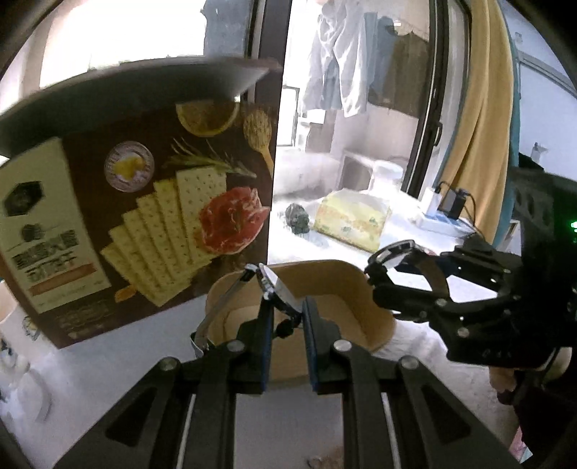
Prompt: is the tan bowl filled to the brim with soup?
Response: No, it isn't.

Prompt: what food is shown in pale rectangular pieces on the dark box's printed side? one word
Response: Crackers

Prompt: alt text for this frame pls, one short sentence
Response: A black gripper reaches toward a tan bowl on a white surface beside a box with food pictures on it.

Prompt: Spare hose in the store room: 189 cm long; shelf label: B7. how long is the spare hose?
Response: The spare hose is 189 cm long.

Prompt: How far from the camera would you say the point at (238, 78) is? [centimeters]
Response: 14.6 cm

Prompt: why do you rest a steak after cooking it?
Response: Resting lets the juices settle so less runs out when you cut it.

